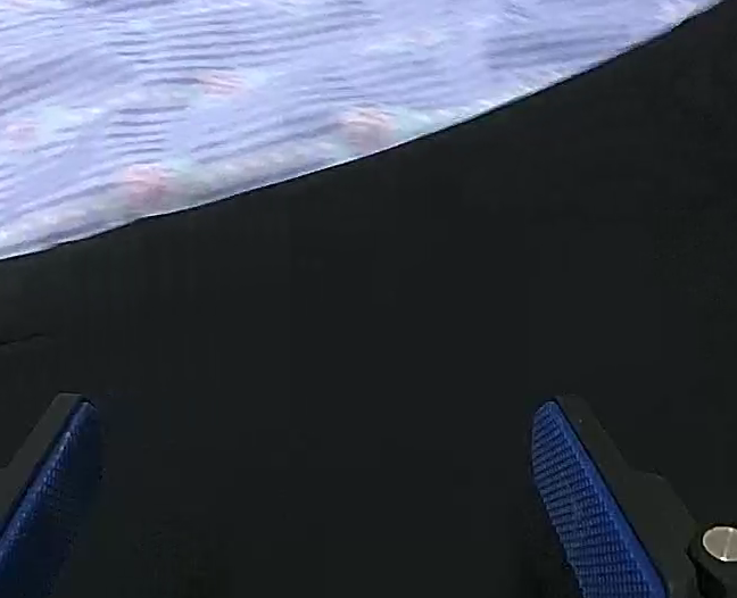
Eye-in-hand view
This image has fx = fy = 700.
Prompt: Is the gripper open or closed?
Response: The gripper is open.

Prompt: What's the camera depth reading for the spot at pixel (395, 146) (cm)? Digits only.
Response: 25.9

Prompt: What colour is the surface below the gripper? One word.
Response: Black

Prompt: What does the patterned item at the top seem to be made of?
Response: It seems to be made of fabric.

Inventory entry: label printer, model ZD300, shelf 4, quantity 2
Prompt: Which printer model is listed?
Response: Model ZD300

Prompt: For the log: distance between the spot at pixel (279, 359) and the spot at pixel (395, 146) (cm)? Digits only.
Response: 9.8

